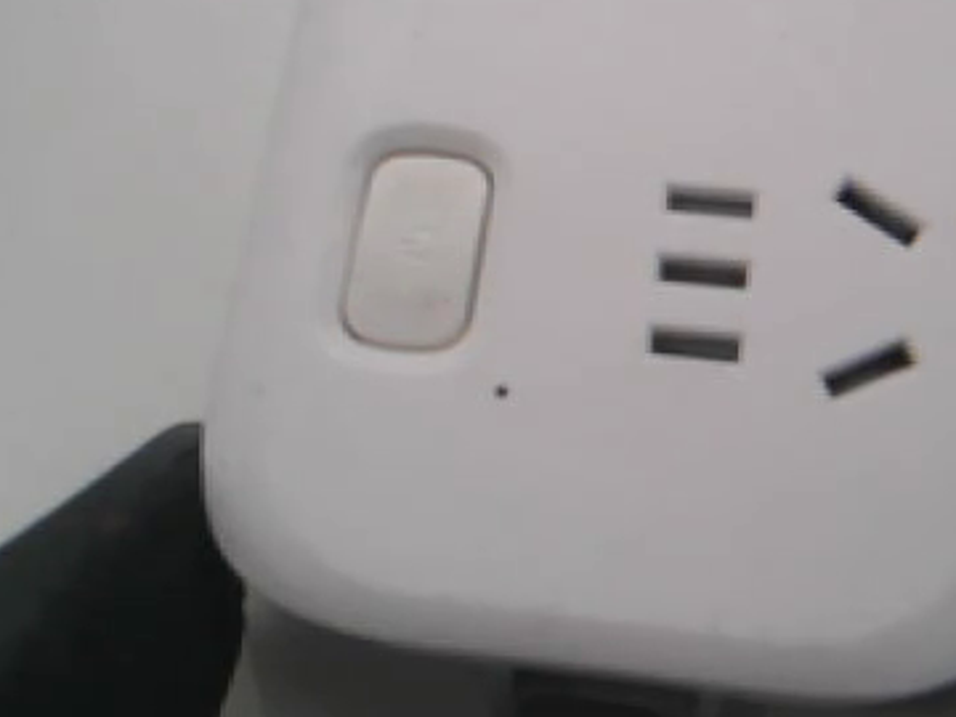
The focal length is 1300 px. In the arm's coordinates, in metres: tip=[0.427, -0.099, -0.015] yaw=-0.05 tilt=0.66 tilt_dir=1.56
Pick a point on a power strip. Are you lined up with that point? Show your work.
Power strip: pixel (651, 173)
Where the gripper would land if lowered vertically: (637, 568)
Gap right in the picture ≈ 0.002 m
Gap up in the picture ≈ 0.027 m
Picture right, in the arm's axes = (cos(yaw), sin(yaw)) = (cos(-0.05), sin(-0.05)) = (0.999, -0.050)
Picture up, in the arm's axes = (-sin(yaw), cos(yaw)) = (0.050, 0.999)
Move = gap right * picture right + gap up * picture up = 0.002 * (0.999, -0.050) + 0.027 * (0.050, 0.999) = (0.003, 0.027) m
Goal = tip + move = (0.427, -0.099) + (0.003, 0.027) = (0.430, -0.072) m
Length of the move = sqrt(0.003^2 + 0.027^2) = 0.027 m
Lined up (within 0.02 m)? 0.027 >= 0.02, so no
